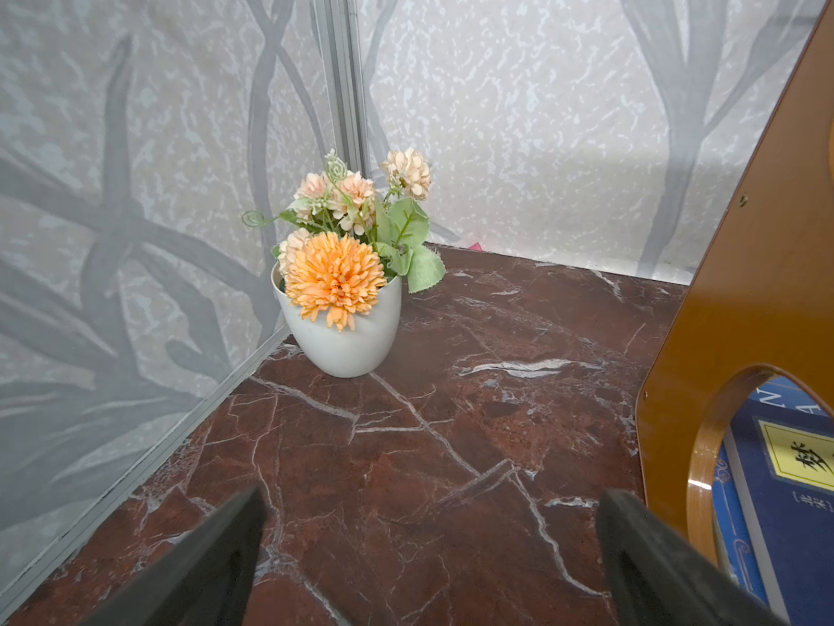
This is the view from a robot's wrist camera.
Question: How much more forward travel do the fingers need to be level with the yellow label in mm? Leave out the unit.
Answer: 63

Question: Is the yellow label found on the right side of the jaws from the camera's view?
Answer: Yes.

